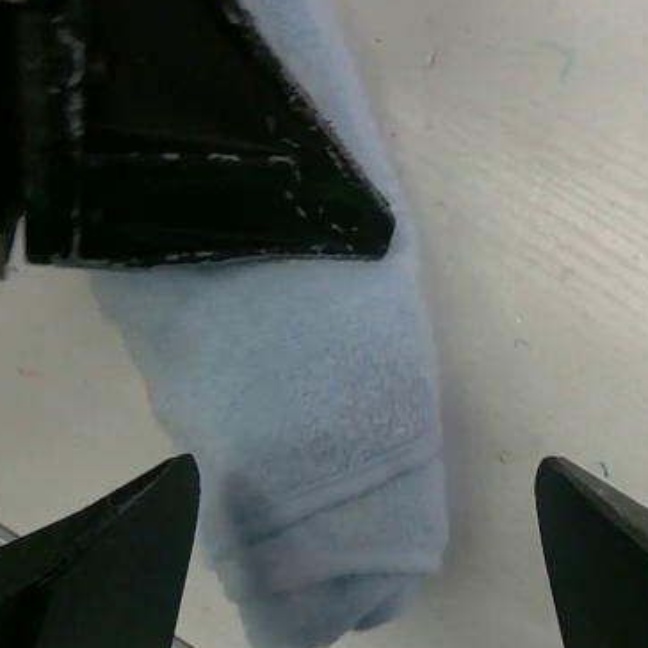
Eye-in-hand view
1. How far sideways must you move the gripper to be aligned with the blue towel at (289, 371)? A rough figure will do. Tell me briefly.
Around 0.02 m to the left.
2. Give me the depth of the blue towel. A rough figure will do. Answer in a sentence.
That's 0.17 m.
